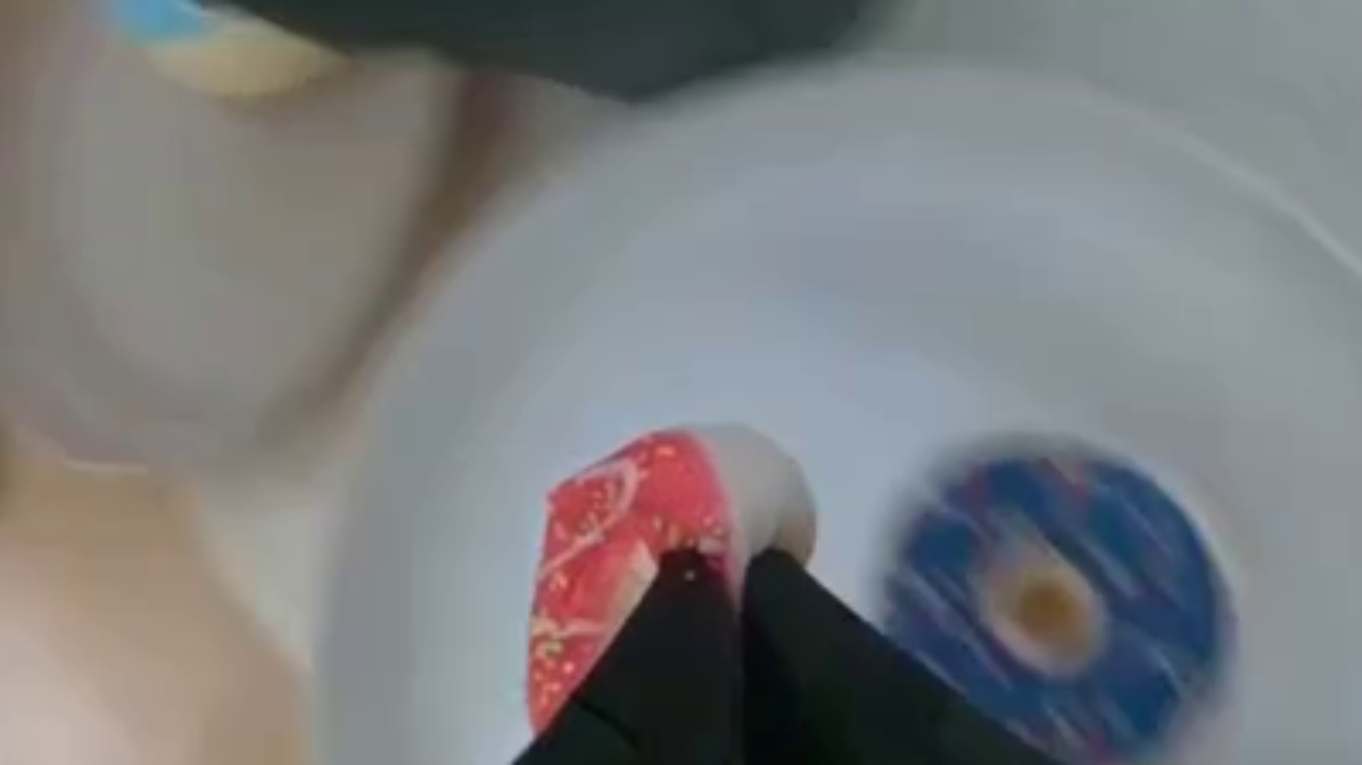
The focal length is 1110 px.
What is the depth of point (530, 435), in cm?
21.6
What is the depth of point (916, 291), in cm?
18.2
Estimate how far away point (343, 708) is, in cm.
21.6
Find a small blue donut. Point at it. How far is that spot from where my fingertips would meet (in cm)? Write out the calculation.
Where the fingertips would meet: at (741, 600), depth ≈ 10.9 cm
Small blue donut: at (1053, 517), depth ≈ 15.2 cm
Forward = object depth − fingertip depth = 15.2 − 10.9 = 4.3 cm
Right of the fingertips ≈ 4.7 cm
Down from the fingertips ≈ -0.4 cm
Total distance = √(forward² + right² + down²) = √(4.3² + 4.7² + (-0.4)²) = 6.4 cm
